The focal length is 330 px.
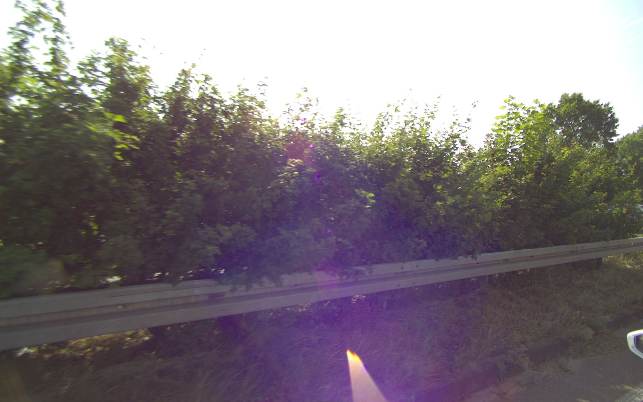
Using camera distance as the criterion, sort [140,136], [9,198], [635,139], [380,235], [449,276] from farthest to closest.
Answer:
[635,139]
[449,276]
[380,235]
[140,136]
[9,198]

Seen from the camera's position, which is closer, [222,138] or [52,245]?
[52,245]

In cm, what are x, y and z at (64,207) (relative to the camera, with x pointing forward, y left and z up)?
(202, 159, -2)

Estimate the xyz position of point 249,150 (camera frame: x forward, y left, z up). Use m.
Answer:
(2.66, 0.60, 0.41)

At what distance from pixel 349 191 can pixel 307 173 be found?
42 cm

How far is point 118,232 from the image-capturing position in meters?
2.11

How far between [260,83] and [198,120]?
60 cm

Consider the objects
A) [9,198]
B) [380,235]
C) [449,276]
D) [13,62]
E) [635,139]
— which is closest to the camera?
[9,198]

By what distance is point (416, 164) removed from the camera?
3.97 metres

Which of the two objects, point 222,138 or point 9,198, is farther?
point 222,138

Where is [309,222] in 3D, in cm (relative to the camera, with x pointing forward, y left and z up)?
(289, 13, -16)

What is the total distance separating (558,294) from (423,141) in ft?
9.60

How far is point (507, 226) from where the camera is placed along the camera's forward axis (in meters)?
4.78

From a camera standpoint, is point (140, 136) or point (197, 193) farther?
point (197, 193)

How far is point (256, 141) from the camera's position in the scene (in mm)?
2771

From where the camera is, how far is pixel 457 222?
3.98 m

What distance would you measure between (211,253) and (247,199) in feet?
2.38

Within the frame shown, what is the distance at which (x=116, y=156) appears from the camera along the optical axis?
2237 mm

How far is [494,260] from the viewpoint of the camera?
4.61 m

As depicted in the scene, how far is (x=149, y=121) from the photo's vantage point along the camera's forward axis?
2.42 metres

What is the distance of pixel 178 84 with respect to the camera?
2786 millimetres

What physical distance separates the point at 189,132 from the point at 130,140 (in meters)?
0.64

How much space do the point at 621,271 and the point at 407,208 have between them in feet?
18.9
